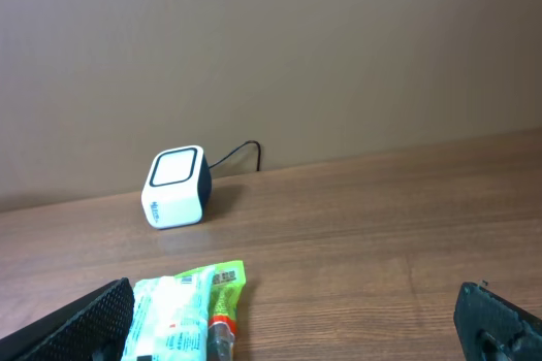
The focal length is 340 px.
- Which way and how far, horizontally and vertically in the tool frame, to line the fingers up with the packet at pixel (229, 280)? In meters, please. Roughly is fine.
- 0.07 metres left; 0.17 metres down
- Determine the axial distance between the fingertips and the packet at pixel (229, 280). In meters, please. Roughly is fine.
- 0.20 metres
